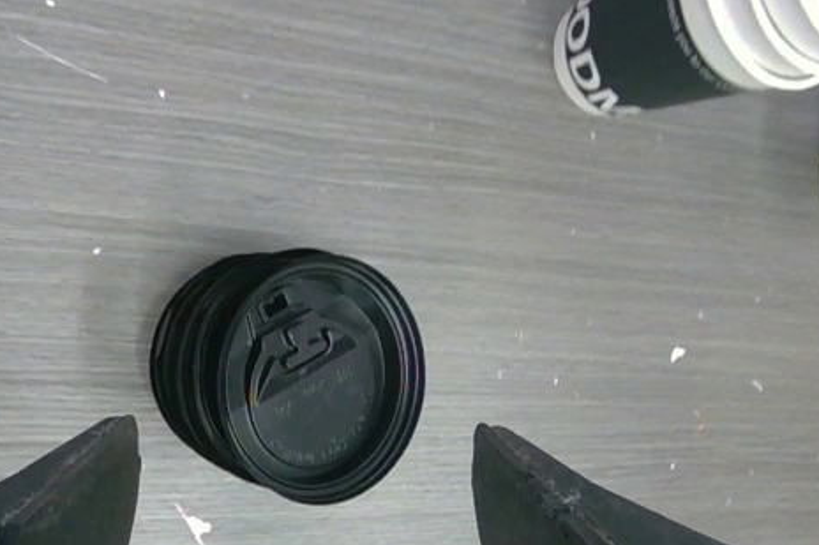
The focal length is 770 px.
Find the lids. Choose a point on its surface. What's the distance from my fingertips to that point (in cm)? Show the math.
Where the fingertips would meet: pixel (303, 433), depth ≈ 14.9 cm
Lids: pixel (300, 373), depth ≈ 28.9 cm
Forward = object depth − fingertip depth = 28.9 − 14.9 = 14.0 cm
Right of the fingertips ≈ -0.3 cm
Down from the fingertips ≈ -0.6 cm
Straight-line distance = √(forward² + right² + down²) = √(14.0² + (-0.3)² + (-0.6)²) = 14.0 cm
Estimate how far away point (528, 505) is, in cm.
10.8
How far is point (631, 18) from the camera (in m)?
0.333
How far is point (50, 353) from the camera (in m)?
0.314
